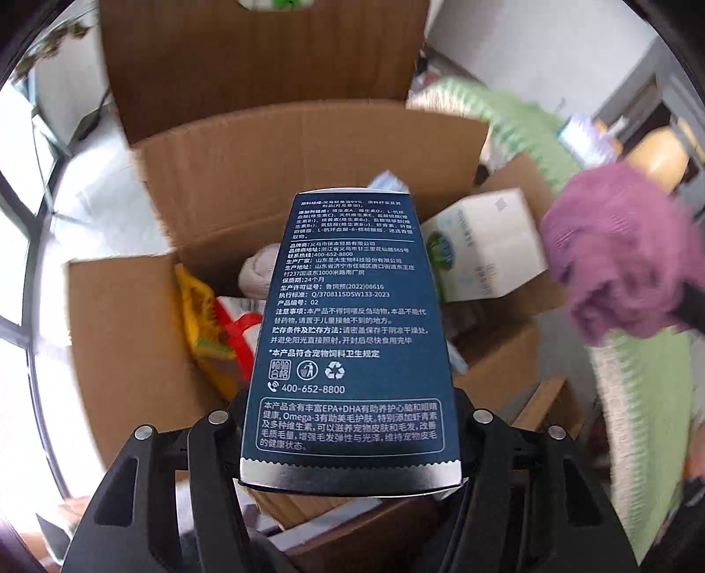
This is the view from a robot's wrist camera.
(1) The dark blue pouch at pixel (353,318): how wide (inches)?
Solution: About 2.5 in
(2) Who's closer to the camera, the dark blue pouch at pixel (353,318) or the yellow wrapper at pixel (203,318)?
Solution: The dark blue pouch
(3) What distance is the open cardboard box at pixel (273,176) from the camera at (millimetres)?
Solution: About 169 mm
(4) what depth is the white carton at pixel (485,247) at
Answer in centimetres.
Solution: About 17.7 cm
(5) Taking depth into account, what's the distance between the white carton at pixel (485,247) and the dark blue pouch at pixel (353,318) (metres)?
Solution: About 0.135 m
